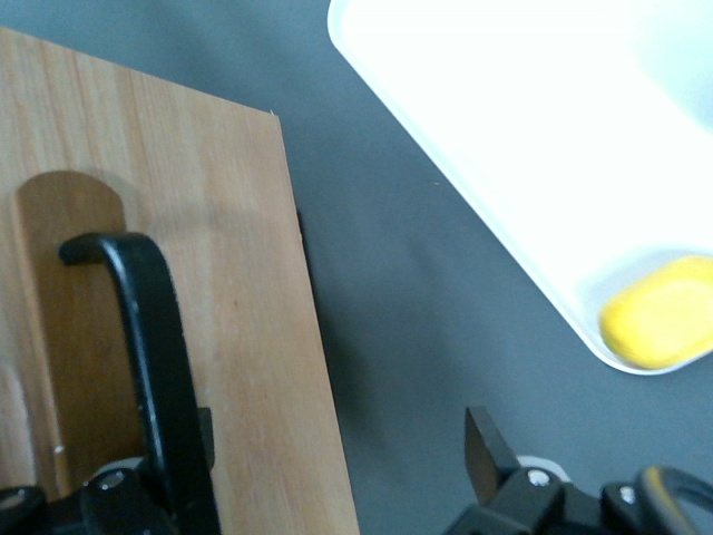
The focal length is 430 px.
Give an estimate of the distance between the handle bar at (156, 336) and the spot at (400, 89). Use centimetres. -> Around 30.5cm.
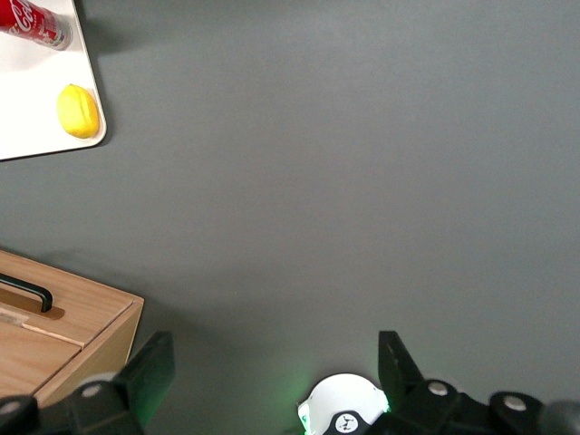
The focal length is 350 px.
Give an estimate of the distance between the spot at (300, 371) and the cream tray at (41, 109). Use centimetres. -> Around 67.1cm.
